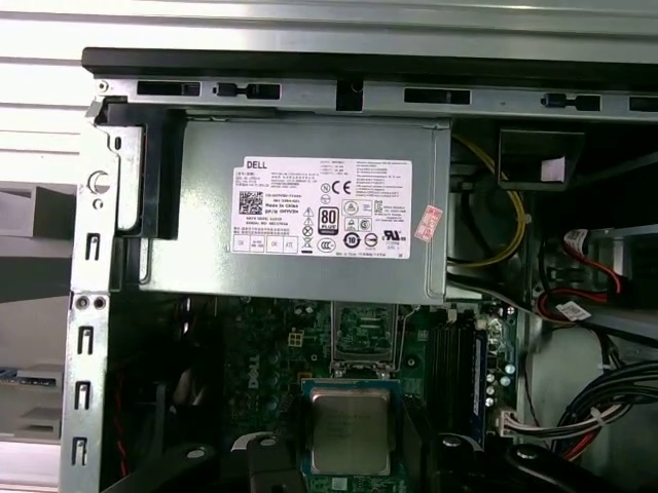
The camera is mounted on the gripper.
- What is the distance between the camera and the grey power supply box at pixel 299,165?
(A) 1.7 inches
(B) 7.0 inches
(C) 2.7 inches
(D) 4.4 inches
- (B) 7.0 inches
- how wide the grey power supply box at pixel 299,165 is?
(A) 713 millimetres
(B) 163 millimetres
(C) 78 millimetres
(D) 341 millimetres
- (C) 78 millimetres
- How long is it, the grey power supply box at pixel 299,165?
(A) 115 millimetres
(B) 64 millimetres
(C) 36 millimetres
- (A) 115 millimetres
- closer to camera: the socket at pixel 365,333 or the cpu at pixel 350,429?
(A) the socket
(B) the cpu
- (B) the cpu
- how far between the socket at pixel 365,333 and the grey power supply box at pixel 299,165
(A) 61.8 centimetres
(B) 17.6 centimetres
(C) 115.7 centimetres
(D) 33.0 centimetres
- (B) 17.6 centimetres
